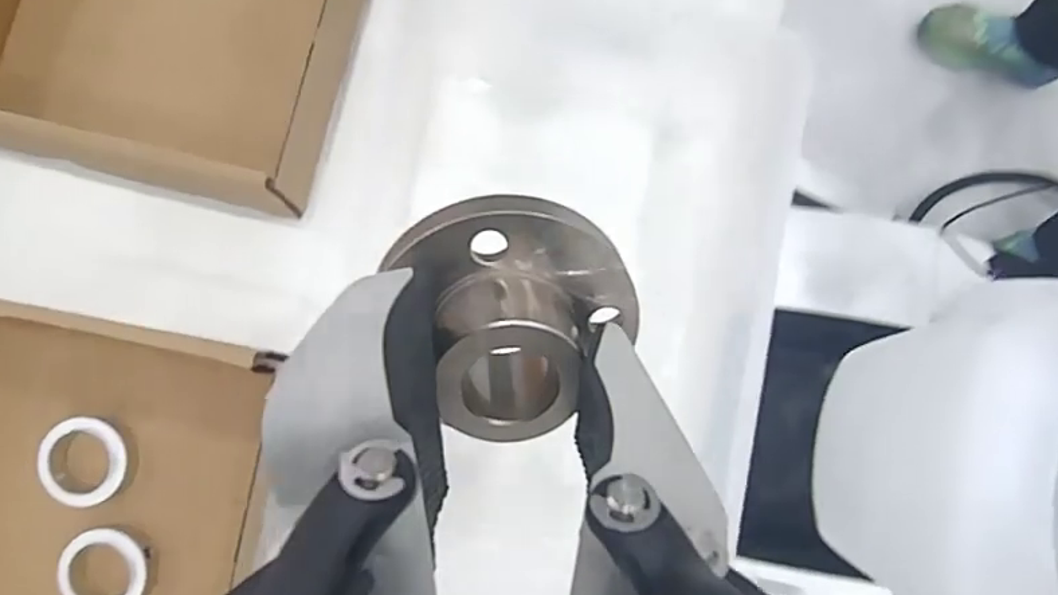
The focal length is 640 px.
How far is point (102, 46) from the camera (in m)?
0.373
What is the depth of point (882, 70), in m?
1.148
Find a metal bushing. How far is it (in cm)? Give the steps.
Pixel: (524, 277)
Edges: (475, 198), (564, 420)
Span in the image = √((564 − 475)² + (420 − 198)²) = 239 px
Physical span ≈ 4.7 cm
Distance from the camera = focal length × physical span ÷ span in the image = 640 × 4.7 ÷ 239 = 12.6 cm
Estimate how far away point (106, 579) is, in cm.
35.7
